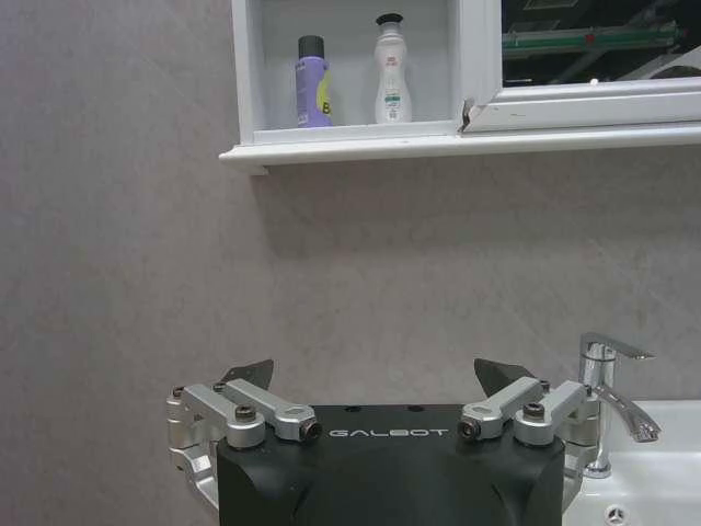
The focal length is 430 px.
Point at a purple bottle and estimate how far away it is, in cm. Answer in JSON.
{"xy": [312, 68], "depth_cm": 55.3}
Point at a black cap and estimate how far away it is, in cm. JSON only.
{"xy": [310, 44], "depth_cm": 55.4}
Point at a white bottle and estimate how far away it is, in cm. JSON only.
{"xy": [392, 104], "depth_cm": 56.3}
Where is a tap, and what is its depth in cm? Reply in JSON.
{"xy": [599, 351], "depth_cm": 54.4}
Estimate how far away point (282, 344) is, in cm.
67.5
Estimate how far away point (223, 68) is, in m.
0.641
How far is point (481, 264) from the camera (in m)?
0.634
